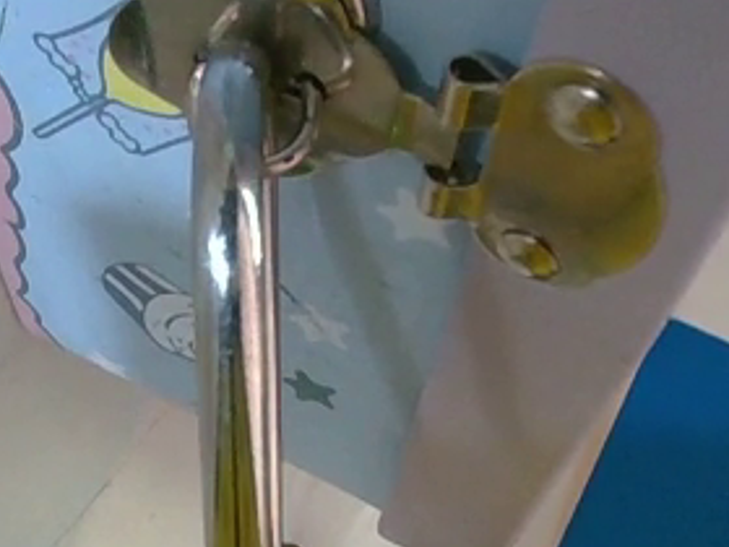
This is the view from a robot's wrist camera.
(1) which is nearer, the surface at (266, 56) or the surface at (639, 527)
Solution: The surface at (266, 56).
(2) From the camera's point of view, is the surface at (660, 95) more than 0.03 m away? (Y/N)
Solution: Y.
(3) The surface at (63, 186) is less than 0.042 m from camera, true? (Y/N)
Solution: N.
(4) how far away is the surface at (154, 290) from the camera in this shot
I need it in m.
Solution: About 0.114 m.
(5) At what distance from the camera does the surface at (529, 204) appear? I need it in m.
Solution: About 0.074 m.
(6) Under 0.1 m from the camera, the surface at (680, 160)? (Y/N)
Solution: Y.
